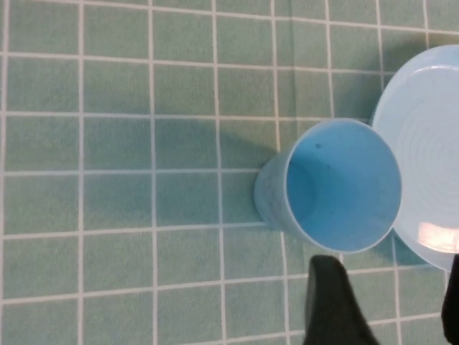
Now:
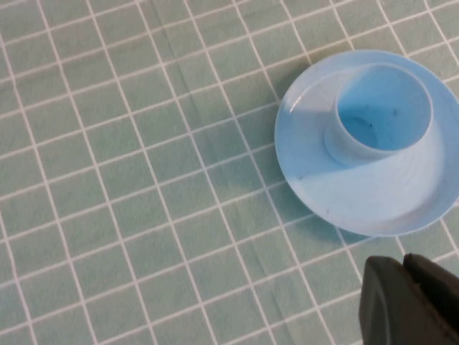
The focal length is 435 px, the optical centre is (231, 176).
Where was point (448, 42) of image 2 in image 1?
out of view
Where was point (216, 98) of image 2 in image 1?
[316, 38]
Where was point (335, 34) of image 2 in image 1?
out of view
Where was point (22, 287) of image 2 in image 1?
out of view
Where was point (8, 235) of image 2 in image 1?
out of view
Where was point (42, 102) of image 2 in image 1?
out of view
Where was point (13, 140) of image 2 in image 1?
out of view
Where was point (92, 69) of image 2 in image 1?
out of view
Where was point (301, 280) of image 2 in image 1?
hidden
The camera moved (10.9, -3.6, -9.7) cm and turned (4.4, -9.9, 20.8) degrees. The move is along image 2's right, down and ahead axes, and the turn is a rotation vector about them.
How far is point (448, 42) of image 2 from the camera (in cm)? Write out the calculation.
Match in image 1: out of view, so can't triangulate
Depth by eye ≈ 47.9 cm
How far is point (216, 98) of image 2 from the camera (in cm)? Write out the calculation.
Match in image 1: (316, 38)
Lens distortion: small
Without the rotation = (316, 38) rotated by (-4.4, 9.9, -20.8) degrees = (342, 34)
Disparity in x = 342 − 216 = 126 px
Pixels from centre = 342 − 231 = 111 px
Depth = (focal length × move right − pixels from centre × move ahead) ÷ disparity = (435 × 10.9 − 111 × (-9.7)) ÷ 126 = (4741.5 − (-1076.7)) ÷ 126 = 5818.2 ÷ 126 = 46.2 cm
